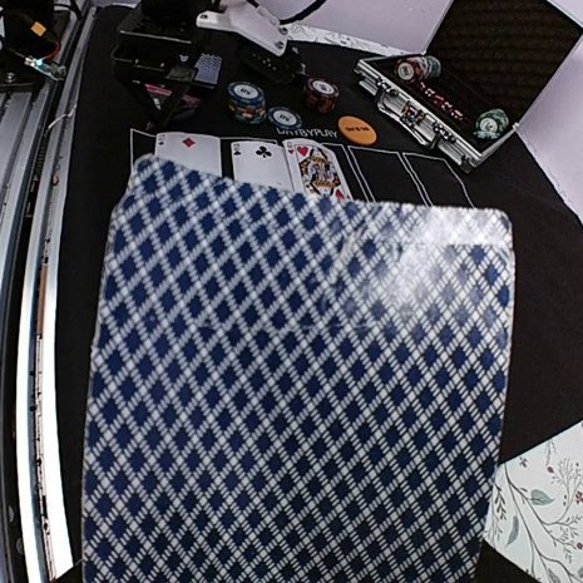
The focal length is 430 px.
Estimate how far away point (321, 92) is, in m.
0.459
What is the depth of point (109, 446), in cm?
5.1
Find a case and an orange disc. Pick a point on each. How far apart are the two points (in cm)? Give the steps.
Case: at (502, 40), depth: about 52.4 cm
Orange disc: at (357, 131), depth: about 47.2 cm
Gap across the image: about 31.4 cm
Depth gap = 52.4 - 47.2 = 5.2 cm
Total distance = sqrt(gap across the image^2 + depth gap^2) = sqrt(31.4^2 + 5.2^2) = 31.8 cm
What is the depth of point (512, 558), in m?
0.251
